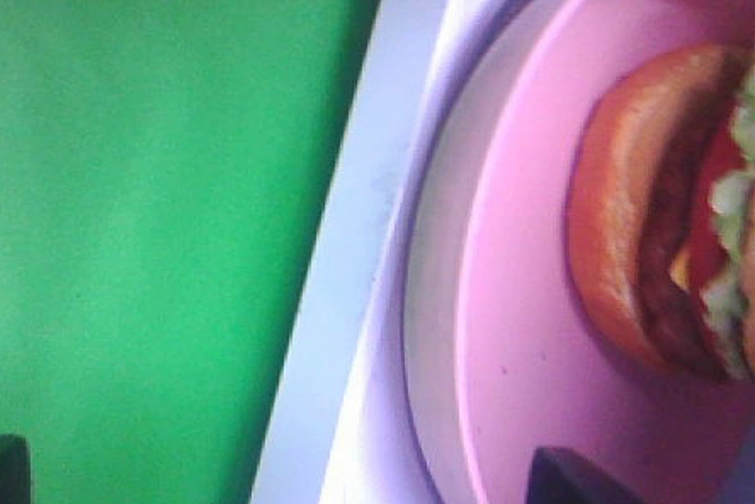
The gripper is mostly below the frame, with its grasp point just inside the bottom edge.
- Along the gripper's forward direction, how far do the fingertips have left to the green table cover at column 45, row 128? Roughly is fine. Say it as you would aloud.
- One hundred nine millimetres.
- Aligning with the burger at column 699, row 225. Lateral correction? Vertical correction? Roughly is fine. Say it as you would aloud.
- Right one hundred sixteen millimetres / up two millimetres.
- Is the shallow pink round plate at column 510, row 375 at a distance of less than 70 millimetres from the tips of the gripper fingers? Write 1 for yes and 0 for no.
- 0
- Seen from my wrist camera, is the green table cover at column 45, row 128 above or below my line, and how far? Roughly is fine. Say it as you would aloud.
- Up thirty-two millimetres.
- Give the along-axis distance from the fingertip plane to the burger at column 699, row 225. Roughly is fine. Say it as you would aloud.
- One hundred twenty-four millimetres.
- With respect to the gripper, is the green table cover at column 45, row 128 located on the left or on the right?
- Left.
